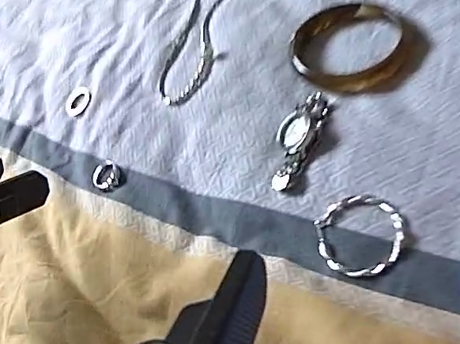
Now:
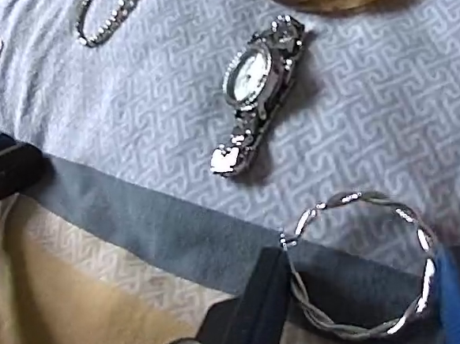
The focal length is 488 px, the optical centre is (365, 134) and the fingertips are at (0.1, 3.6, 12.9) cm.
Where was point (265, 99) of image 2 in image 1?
[304, 146]
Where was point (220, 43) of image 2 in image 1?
[273, 109]
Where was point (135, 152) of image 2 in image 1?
[218, 178]
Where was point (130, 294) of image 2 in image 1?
[217, 262]
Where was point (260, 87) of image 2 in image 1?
[302, 139]
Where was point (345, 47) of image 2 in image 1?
[354, 115]
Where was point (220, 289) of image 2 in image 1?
[277, 255]
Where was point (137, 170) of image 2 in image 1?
[219, 188]
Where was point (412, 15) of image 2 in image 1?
[397, 95]
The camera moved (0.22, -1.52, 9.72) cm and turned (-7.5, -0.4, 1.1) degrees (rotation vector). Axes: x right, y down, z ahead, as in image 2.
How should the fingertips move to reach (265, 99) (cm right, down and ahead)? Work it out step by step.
Same point in image 1: (304, 146)
Lens distortion: small
Corrected for the turn = (304, 146) rotated by (7.5, 0.4, -1.1) degrees = (307, 83)
Shift in x = 307 - 265 = 42 px
Pixels from centre = 307 - 365 = -58 px
Depth = (focal length × move right - pixels from centre × move ahead) / shift = (488 × 0.22 - (-58) × 9.72) / 42 = (107.36 - (-563.76)) / 42 = 671.12 / 42 = 16.0 cm
Right of the camera = (x - centre x) × depth / focal length = (265 - 365) × 16.0 / 488 = -3.3 cm
Down from the camera = (y - centre y) × depth / focal length = (99 - 134) × 16.0 / 488 = -1.1 cm
Offset = (right, down, depth) - fingertips = (-3.3, -1.1, 16.0) - (0.1, 3.6, 12.9) = (-3.4, -4.7, 3.1) cm
Would the fingertips close on that exact spot? no
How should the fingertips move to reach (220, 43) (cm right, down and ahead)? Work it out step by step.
Same point in image 1: (273, 109)
Lens distortion: too large to triangulate
Depth by eye ≈ 17.4 cm
Right of the camera ≈ -5.4 cm
Down from the camera ≈ -3.4 cm
Offset = (right, down, depth) - fingertips = (-5.4, -3.4, 17.4) - (0.1, 3.6, 12.9) = (-5.5, -7.0, 4.5) cm
Would the fingertips close on that exact spot? no
